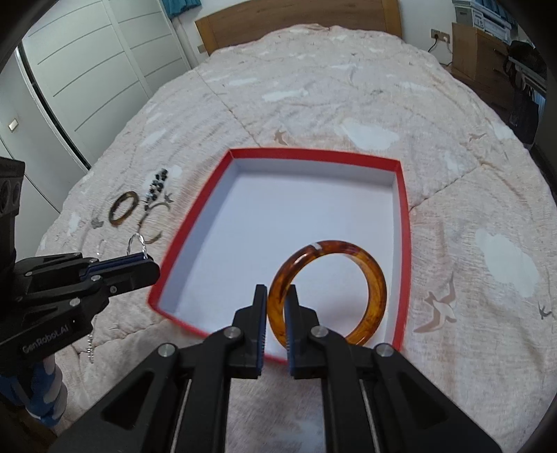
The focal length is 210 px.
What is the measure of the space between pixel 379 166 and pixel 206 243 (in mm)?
209

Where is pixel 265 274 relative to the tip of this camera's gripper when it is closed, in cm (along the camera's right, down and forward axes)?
(-1.1, 0.0, 7.0)

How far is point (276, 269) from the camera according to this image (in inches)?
7.82

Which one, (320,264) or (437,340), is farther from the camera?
(320,264)

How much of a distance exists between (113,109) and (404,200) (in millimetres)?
1575

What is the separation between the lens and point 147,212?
0.30 meters

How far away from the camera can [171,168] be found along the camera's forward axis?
13.66 inches

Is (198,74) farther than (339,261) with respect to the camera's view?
Yes

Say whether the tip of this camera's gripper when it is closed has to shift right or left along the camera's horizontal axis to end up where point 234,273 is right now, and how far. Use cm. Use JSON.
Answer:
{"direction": "left", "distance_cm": 4.2}

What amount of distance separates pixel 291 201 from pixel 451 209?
0.19 m

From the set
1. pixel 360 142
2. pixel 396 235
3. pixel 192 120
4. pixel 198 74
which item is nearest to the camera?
pixel 396 235

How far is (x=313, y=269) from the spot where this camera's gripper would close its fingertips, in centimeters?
7.0

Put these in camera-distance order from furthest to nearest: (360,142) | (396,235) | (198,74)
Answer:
(198,74)
(360,142)
(396,235)

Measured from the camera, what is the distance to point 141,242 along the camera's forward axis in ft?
0.84

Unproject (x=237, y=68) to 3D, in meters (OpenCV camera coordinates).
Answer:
(-0.171, -0.759, 0.745)

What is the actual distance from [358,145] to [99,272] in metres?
0.31

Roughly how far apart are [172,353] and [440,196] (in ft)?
0.89

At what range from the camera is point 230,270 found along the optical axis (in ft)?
0.68

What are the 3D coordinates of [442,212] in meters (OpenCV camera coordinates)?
(0.179, -0.024, 0.177)

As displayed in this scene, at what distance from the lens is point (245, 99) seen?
46.8 centimetres

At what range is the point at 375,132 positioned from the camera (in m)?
0.27

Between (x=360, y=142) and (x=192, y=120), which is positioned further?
(x=192, y=120)

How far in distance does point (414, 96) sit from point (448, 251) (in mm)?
406

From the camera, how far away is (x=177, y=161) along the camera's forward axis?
1.158 feet

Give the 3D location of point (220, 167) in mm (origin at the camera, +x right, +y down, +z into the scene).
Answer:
(-66, -82, 244)

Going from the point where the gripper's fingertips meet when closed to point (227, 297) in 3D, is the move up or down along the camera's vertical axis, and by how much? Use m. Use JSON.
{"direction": "down", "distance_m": 0.022}

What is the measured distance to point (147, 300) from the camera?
0.528 ft
